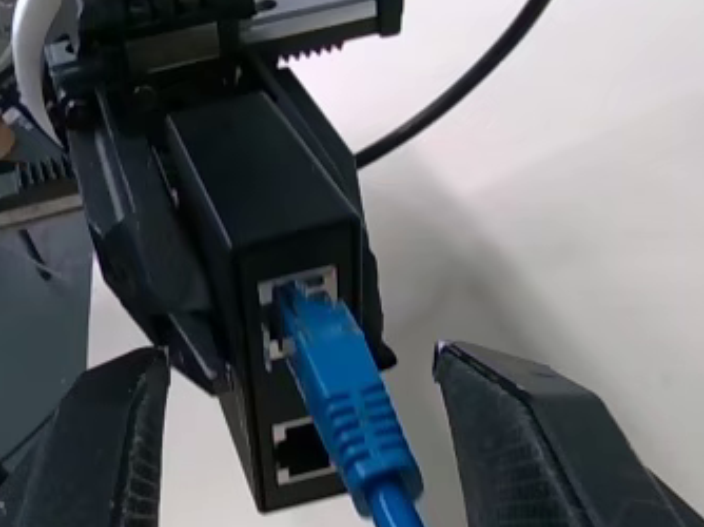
- From this vantage point, how far off is pixel (70, 422), in cm? Number only.
= 7.3
- Compute the depth of pixel (367, 300) in camera coordinates. Give it in cm. Number only.
= 13.6
- Tell me the distance from the viewpoint to pixel (91, 57). Give it in cm. Number only.
= 15.2
- Need to know the nearer one: pixel (340, 317) or pixel (91, 445).
= pixel (91, 445)
- Of pixel (441, 209) and pixel (91, 100), which one is farther from the camera?
= pixel (441, 209)
